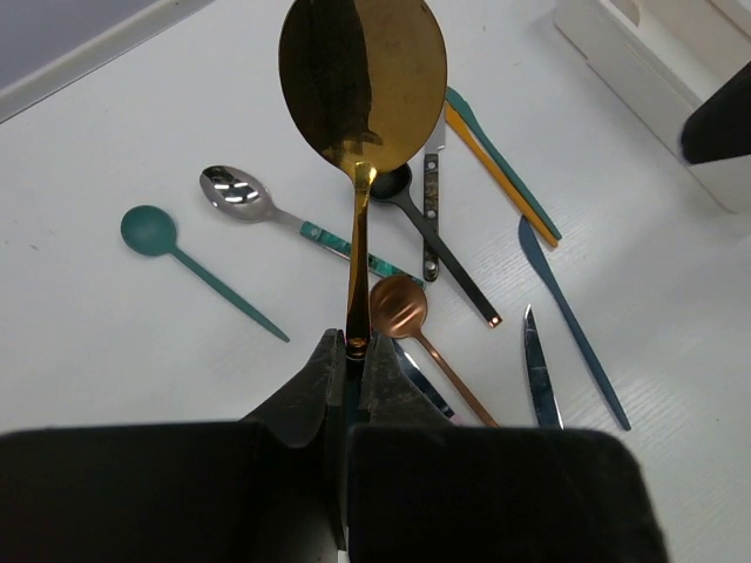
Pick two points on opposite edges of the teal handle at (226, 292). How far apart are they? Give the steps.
Real size ≈ 12.9 cm
Opposite edges: (172, 250), (288, 340)
Size in the image = √((288 - 172)² + (340 - 250)²) = 147 px
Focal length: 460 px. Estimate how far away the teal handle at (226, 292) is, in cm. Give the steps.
Distance from the camera = focal length · real size / size in the image = 460 · 12.9 / 147 = 40.4 cm
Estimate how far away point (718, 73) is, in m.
0.41
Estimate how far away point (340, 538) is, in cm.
9.6
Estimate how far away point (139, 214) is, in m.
0.39
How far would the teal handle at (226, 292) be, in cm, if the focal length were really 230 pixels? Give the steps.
Distance from the camera = focal length · real size / size in the image = 230 · 12.9 / 147 = 20.2 cm
